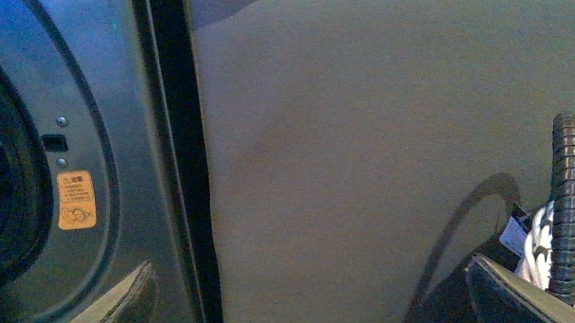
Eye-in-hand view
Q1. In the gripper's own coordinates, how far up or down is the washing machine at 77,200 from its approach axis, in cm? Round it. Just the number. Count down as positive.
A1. 11

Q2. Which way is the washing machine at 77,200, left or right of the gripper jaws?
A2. left

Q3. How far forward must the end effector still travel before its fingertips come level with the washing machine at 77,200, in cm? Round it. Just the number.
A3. 20

